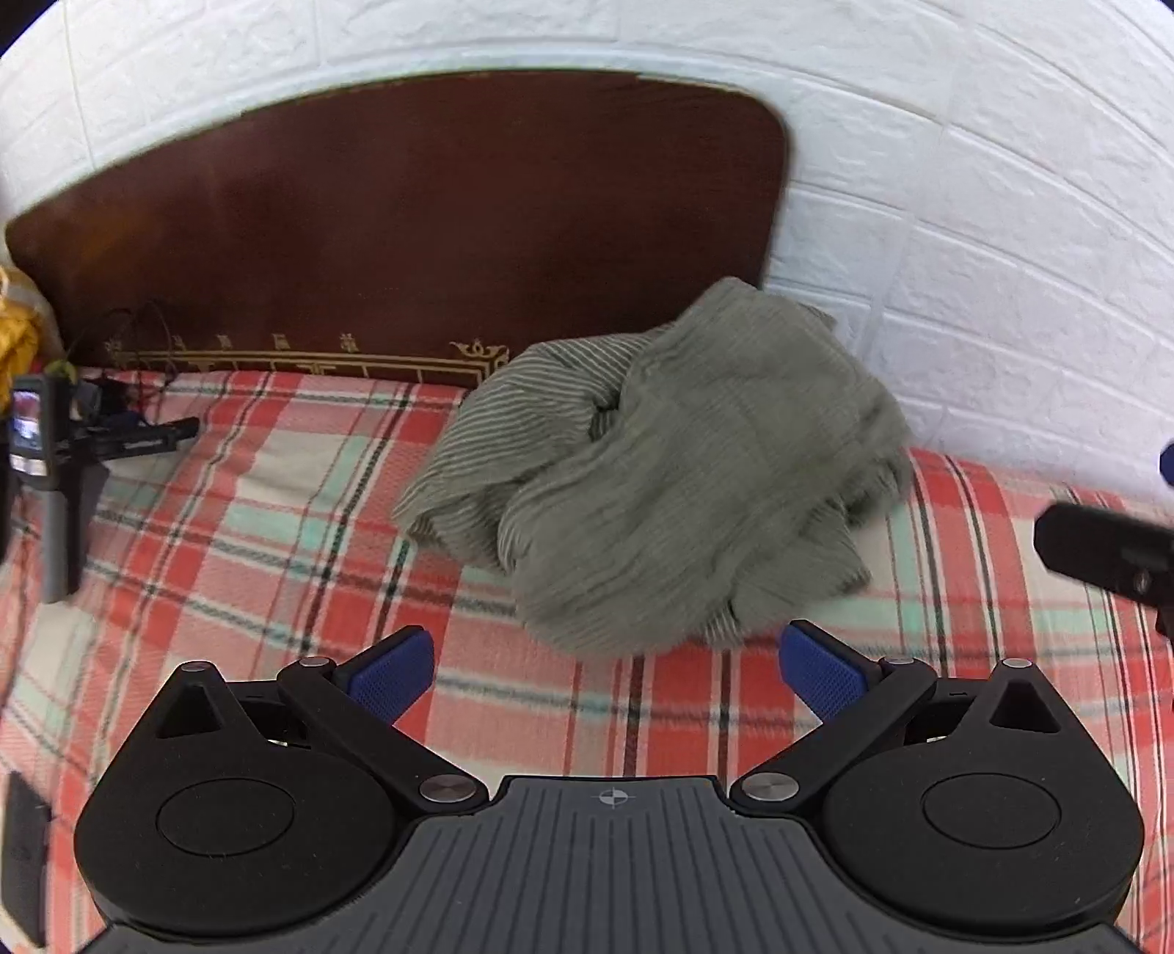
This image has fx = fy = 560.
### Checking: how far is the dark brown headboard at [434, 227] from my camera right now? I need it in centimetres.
Approx. 32 centimetres.

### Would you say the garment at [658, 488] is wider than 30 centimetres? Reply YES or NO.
NO.

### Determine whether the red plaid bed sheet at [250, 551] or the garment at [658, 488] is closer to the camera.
The garment.

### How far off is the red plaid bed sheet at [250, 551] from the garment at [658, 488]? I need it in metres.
Approx. 0.27 metres.

